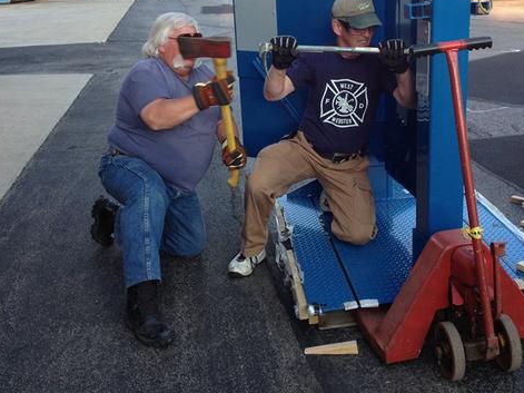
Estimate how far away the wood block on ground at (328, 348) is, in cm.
306.1
